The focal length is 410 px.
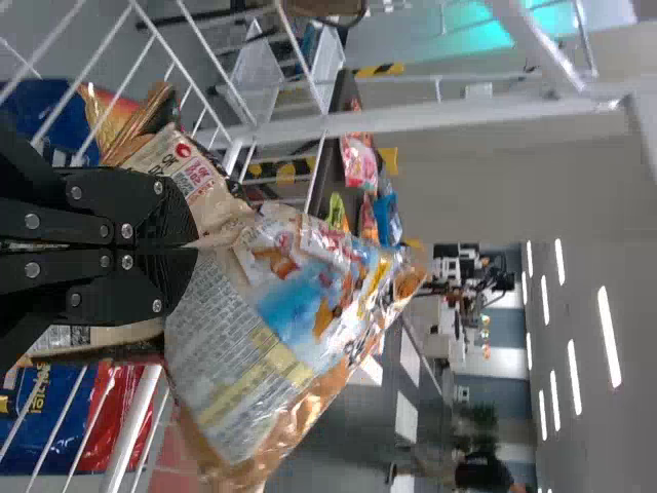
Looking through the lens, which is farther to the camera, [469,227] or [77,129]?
[469,227]

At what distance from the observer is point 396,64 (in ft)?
6.973

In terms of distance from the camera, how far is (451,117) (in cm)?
34.2

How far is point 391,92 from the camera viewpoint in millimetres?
1874

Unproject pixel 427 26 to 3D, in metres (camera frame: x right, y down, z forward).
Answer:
(0.504, -1.166, 2.143)

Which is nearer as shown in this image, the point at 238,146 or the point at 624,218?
the point at 238,146

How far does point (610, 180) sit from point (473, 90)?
0.695 meters

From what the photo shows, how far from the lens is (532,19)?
0.892ft

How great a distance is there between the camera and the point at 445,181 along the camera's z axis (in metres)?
1.910

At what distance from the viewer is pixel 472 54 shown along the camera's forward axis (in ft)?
6.401

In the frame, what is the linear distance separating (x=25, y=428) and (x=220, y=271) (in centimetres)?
19.7

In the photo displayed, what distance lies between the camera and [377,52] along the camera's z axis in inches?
88.79

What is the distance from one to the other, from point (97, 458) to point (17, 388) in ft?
0.220

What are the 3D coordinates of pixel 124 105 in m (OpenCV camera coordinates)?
(-0.167, -0.112, 0.323)

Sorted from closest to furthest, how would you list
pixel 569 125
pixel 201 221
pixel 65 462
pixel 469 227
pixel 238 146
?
pixel 201 221 < pixel 65 462 < pixel 238 146 < pixel 569 125 < pixel 469 227

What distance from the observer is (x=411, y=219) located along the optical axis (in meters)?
2.235

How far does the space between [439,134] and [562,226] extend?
815mm
